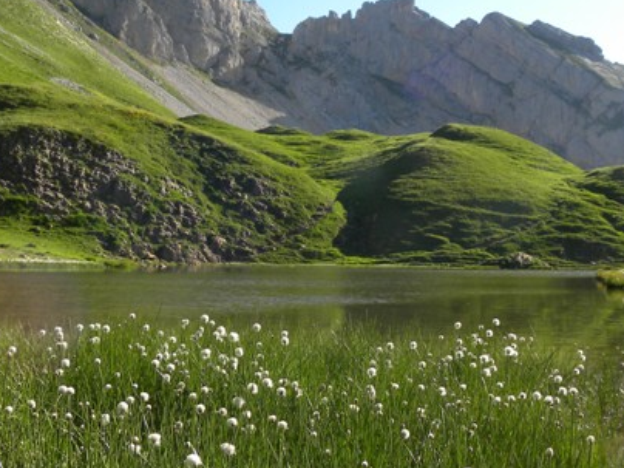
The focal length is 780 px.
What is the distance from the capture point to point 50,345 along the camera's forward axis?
16.9m

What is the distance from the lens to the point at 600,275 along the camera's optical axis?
253 feet

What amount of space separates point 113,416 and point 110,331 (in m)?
5.34

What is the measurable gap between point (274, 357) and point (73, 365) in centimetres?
371

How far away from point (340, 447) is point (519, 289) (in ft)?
183

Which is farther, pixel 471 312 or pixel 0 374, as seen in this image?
pixel 471 312

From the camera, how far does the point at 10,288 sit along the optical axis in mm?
47307

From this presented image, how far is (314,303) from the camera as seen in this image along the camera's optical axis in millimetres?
44098

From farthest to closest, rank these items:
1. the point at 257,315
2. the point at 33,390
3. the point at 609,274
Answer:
the point at 609,274, the point at 257,315, the point at 33,390

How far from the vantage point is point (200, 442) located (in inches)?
348

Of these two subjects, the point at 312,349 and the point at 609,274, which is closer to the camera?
the point at 312,349

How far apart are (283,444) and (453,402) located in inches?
184

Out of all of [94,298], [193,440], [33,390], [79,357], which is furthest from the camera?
[94,298]

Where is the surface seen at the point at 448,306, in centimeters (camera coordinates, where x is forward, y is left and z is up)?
(4360, -755, -394)

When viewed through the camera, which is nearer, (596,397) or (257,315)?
(596,397)

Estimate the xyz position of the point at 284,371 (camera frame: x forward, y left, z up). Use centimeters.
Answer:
(1379, 46, -234)

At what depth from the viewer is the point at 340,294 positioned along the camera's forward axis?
176ft

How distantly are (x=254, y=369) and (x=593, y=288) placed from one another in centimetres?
5815

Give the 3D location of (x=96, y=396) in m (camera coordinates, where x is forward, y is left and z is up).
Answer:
(13.52, 3.60, -2.68)

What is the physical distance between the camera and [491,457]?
30.3ft

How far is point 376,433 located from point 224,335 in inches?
287

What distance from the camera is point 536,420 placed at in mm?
11109

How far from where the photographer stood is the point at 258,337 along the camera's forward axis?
17.7m
